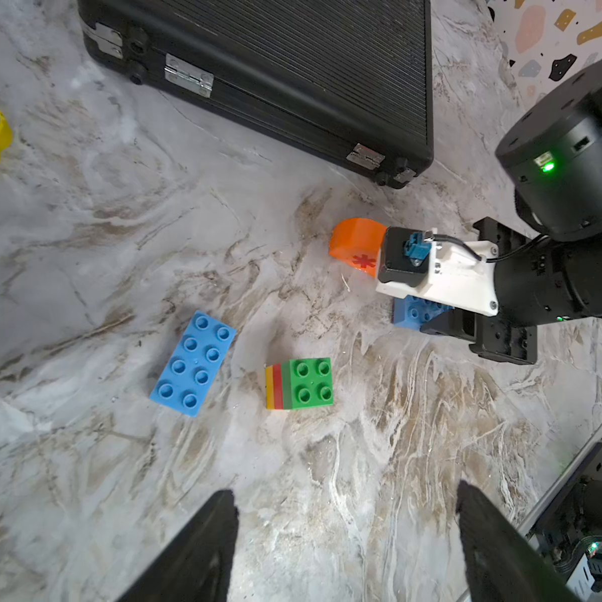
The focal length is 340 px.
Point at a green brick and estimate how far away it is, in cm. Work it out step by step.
Location: (308, 374)
Opposite edges: (282, 385), (332, 382)
Span in the image = sqrt((332 - 282)**2 + (385 - 382)**2) = 50 px
Actual span ~ 3.5 cm
Distance = focal length * actual span / span in the image = 340 * 3.5 / 50 = 23.8 cm
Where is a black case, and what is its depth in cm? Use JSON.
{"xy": [315, 69], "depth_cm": 28.6}
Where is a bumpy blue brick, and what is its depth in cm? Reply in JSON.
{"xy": [415, 310], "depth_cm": 33.7}
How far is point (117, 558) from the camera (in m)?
0.208
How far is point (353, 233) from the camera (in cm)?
31.5
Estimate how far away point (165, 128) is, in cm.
27.7
